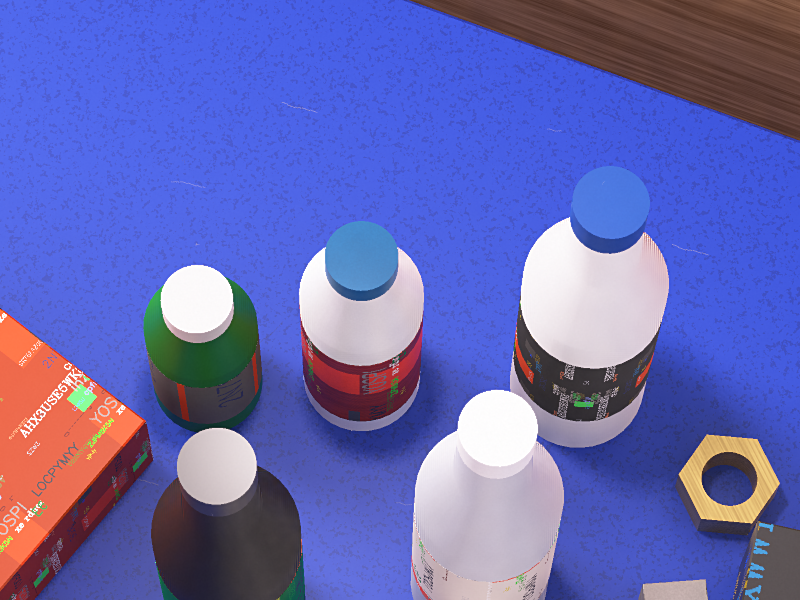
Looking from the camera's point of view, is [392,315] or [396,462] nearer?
[392,315]

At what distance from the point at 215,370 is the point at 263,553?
13.0 cm

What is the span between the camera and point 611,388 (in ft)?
4.889

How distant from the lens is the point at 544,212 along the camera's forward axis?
1604 mm

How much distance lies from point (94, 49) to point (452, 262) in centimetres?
19.5

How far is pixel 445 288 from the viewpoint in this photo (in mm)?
1592

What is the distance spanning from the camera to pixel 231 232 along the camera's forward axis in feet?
5.248

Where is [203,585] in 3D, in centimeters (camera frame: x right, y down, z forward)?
(-7.8, 11.3, 139.4)

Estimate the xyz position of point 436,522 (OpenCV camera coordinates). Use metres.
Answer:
(0.014, 0.088, 1.402)

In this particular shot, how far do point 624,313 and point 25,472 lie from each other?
270 mm

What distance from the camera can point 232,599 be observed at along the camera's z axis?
1400 mm

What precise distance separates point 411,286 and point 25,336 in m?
0.177

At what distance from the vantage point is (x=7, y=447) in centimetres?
150.3

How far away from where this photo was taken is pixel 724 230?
5.256ft

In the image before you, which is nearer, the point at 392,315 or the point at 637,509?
the point at 392,315

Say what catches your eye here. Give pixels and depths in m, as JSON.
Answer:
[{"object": "nut", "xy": [736, 457], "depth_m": 1.552}]

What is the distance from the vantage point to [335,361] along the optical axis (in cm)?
148.2

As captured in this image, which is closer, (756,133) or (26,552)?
(26,552)
